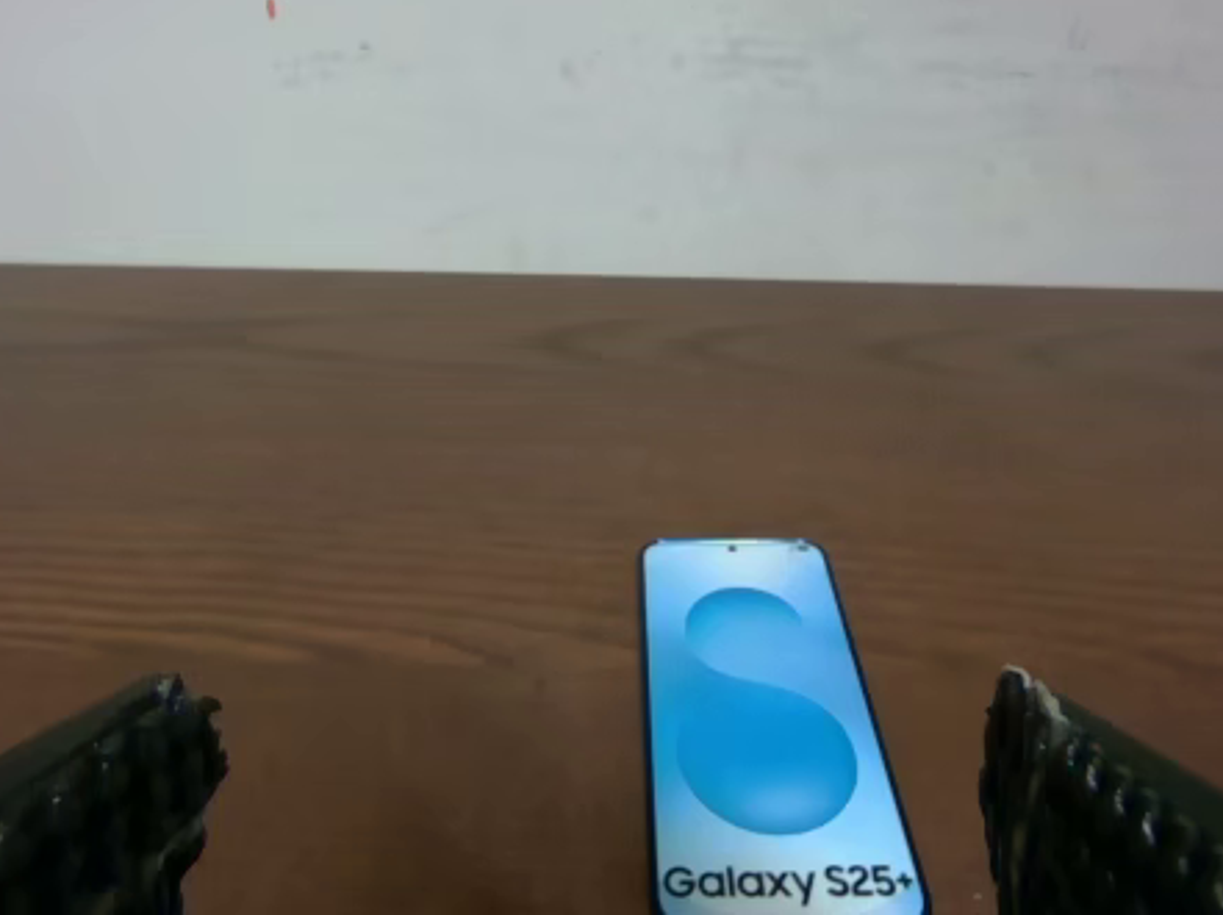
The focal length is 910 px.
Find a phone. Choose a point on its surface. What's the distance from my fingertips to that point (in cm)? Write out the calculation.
Where the fingertips would meet: pixel (600, 735), depth ≈ 9.5 cm
Phone: pixel (777, 813), depth ≈ 26.2 cm
Ahead = object depth - fingertip depth = 26.2 - 9.5 = 16.7 cm
Right of the fingertips ≈ 5.0 cm
Down from the fingertips ≈ 8.2 cm
Distance = √(ahead² + right² + down²) = √(16.7² + 5.0² + 8.2²) = 19.3 cm
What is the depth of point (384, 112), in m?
0.56
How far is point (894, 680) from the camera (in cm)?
31.5
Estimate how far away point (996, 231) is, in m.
0.60
